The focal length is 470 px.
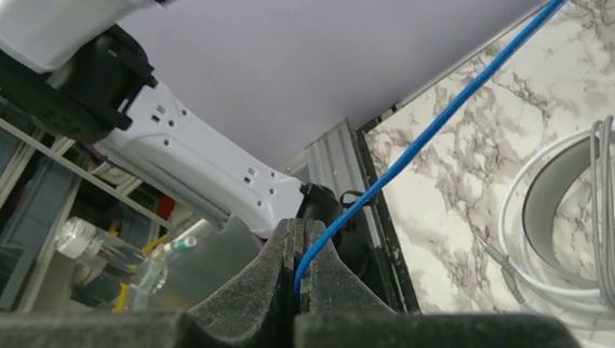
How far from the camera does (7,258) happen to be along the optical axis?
2065 mm

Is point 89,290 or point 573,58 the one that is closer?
point 573,58

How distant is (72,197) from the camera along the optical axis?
2.51 meters

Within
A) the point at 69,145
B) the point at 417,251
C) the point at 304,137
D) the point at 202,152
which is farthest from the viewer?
the point at 69,145

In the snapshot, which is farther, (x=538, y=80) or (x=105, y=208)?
(x=105, y=208)

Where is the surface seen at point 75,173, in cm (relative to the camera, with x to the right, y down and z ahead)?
(-125.8, -0.4, 257.1)

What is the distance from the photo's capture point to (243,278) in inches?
3.75

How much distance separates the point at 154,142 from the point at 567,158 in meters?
0.38

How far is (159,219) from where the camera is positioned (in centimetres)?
285.1

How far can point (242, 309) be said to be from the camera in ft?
0.25

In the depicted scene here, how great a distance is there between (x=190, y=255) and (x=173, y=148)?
0.51m

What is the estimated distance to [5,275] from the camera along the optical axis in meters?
2.02

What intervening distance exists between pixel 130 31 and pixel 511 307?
0.60 m

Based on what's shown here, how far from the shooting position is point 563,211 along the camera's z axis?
0.46 metres

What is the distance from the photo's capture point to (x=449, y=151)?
607 millimetres

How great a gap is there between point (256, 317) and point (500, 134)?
0.55 m

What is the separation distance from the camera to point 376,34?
0.70m

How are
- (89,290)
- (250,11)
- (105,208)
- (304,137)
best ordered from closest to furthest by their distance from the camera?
(250,11), (304,137), (89,290), (105,208)

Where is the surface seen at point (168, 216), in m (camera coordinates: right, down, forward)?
(-0.854, 0.261, 2.910)

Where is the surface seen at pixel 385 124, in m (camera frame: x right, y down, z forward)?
(0.122, -0.077, 0.727)

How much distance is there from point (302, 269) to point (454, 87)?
625mm

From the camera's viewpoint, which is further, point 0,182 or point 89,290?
point 89,290

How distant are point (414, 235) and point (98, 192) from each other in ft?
8.51
